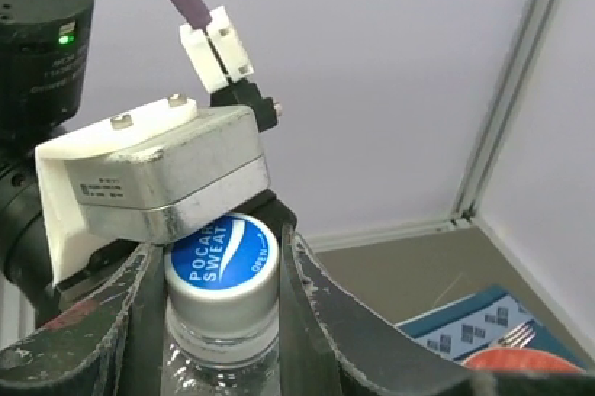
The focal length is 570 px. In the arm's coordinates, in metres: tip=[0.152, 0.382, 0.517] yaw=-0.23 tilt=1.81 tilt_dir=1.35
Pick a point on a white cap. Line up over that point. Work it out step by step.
White cap: pixel (224, 276)
Spot straight below the gripper: (223, 245)
Gap right in the image ≈ -0.001 m
Gap up in the image ≈ -0.019 m
Image right, in the arm's axes = (cos(yaw), sin(yaw)) = (cos(-0.23), sin(-0.23)) = (0.974, -0.228)
Image up, in the arm's axes = (-sin(yaw), cos(yaw)) = (0.228, 0.974)
Move = gap right * image right + gap up * image up = -0.001 * (0.974, -0.228) + (-0.019) * (0.228, 0.974) = (-0.005, -0.018) m
New position = tip + move = (0.152, 0.382) + (-0.005, -0.018) = (0.147, 0.364) m
Length of the move = sqrt((-0.005)^2 + (-0.018)^2) = 0.019 m
Lined up before the move (within 0.02 m)? 0.019 < 0.02, so yes
